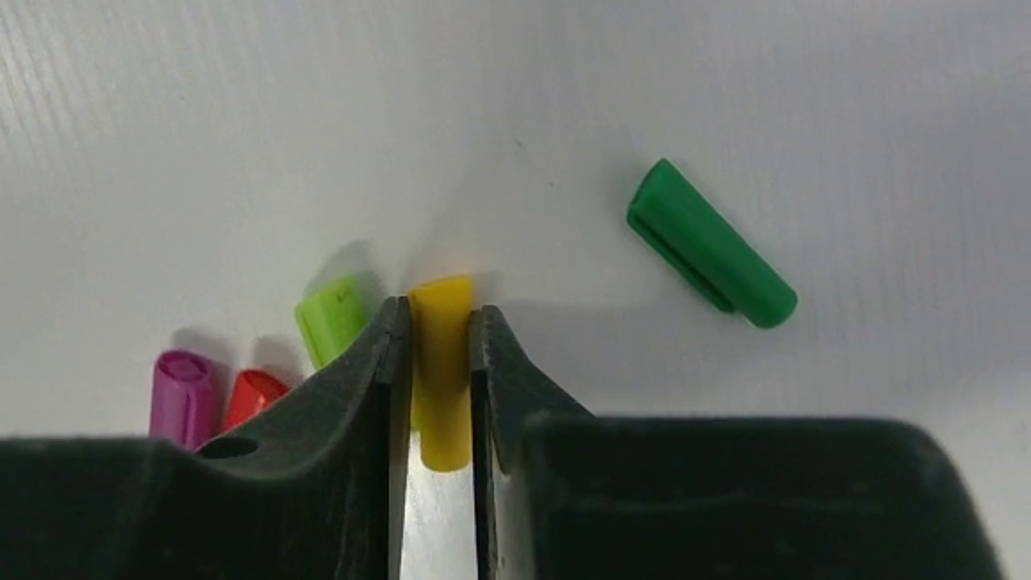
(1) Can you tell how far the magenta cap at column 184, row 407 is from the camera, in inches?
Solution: Close to 5.7 in.
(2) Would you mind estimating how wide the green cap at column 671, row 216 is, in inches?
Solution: Something like 0.5 in.
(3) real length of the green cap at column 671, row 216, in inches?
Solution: It's about 1.7 in long.
